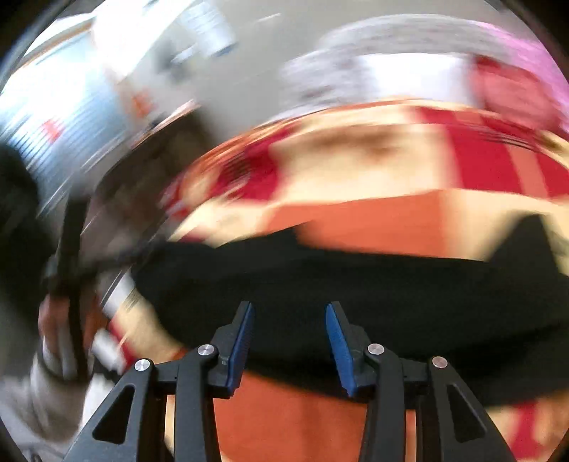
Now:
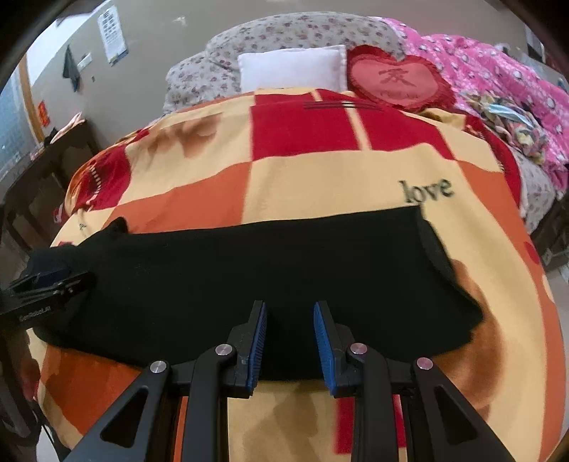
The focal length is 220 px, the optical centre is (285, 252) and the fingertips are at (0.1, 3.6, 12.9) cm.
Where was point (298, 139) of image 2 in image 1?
[486, 173]
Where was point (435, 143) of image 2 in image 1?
out of view
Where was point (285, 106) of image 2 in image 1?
[463, 131]
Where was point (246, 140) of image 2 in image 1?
[433, 163]
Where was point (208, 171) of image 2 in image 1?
[394, 190]
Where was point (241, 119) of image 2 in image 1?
[418, 136]
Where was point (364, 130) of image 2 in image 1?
[541, 176]
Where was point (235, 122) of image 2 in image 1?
[411, 139]
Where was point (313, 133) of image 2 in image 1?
[496, 169]
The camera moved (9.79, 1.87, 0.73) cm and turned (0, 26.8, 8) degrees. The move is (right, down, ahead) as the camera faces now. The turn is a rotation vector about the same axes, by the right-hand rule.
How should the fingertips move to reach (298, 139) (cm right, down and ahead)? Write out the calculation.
Match in image 1: (486, 173)
Lens distortion: too large to triangulate
Depth by eye: about 22.7 cm
Right of the camera: about 1.5 cm
Down from the camera: about -12.9 cm
From the fingertips = (right, down, depth) - fingertips = (1.5, -12.9, 22.7) - (0.1, 3.6, 12.9) = (1.4, -16.5, 9.8) cm
Is that point where the fingertips would close? no
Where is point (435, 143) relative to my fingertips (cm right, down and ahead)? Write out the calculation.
Match in image 1: out of view, so can't triangulate
Depth by eye: about 19.6 cm
Right of the camera: about 18.2 cm
Down from the camera: about -13.3 cm
From the fingertips = (right, down, depth) - fingertips = (18.2, -13.3, 19.6) - (0.1, 3.6, 12.9) = (18.1, -16.9, 6.7) cm
Is that point where the fingertips would close? no
